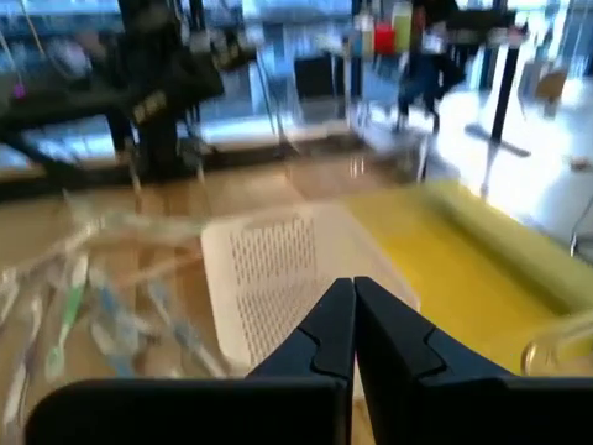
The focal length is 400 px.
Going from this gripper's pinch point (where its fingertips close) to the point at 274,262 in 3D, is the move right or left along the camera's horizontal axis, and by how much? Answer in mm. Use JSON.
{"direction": "left", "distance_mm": 40}

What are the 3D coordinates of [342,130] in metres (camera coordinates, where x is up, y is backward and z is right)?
(0.189, -0.821, 0.097)

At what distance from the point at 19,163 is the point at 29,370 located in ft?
1.738

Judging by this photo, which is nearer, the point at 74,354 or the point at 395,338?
the point at 395,338

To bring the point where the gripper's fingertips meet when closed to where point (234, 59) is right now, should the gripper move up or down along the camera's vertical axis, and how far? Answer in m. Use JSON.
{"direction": "up", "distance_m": 0.239}

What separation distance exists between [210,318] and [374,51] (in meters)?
2.179

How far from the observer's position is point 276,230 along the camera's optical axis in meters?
0.430

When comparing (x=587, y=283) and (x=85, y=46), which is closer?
(x=587, y=283)

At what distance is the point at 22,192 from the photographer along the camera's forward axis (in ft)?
2.178

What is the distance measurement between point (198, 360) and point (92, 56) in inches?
43.08

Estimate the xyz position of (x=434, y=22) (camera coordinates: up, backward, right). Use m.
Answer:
(1.265, -2.482, 0.876)

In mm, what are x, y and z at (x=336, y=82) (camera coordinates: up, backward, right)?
(914, -2608, 268)

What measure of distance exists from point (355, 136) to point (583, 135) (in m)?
3.277

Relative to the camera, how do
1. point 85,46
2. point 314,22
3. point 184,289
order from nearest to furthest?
point 184,289, point 85,46, point 314,22

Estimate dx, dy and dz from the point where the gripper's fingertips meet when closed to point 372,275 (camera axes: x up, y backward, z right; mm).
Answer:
(-29, -251, 52)

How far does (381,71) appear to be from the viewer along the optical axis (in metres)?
3.369

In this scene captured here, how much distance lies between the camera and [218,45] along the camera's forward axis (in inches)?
21.09

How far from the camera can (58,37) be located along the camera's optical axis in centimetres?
309.3

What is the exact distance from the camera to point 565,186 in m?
2.398

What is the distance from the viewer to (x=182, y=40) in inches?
20.41

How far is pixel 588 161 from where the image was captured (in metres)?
2.696

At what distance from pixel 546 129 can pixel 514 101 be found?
0.481m

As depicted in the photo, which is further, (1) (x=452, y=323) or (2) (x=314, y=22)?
(2) (x=314, y=22)

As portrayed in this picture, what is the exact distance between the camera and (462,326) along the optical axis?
14.90 inches

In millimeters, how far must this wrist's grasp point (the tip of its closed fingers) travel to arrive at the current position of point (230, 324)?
312

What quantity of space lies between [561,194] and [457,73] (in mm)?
1217

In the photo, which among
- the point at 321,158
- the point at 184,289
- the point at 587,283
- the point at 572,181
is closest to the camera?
the point at 587,283
